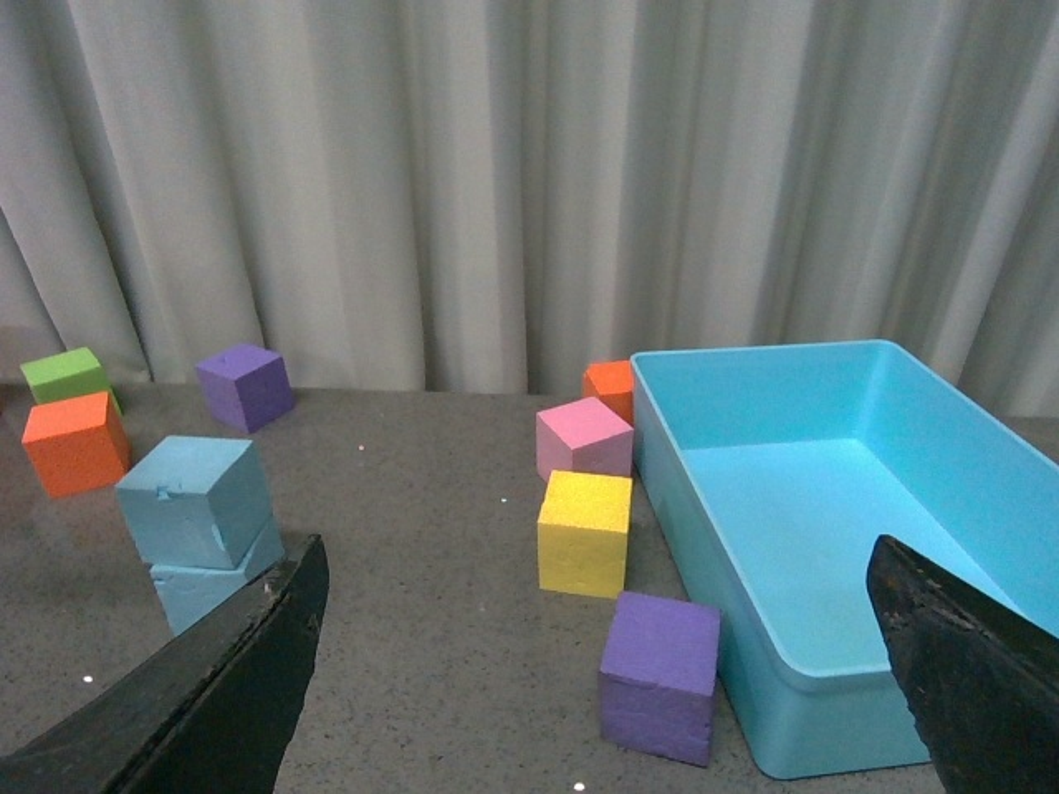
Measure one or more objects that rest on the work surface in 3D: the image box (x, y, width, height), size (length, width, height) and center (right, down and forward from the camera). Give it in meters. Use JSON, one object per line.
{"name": "purple cube", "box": [599, 592, 122, 174], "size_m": [0.059, 0.057, 0.061], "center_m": [0.071, 0.157, 0.359]}

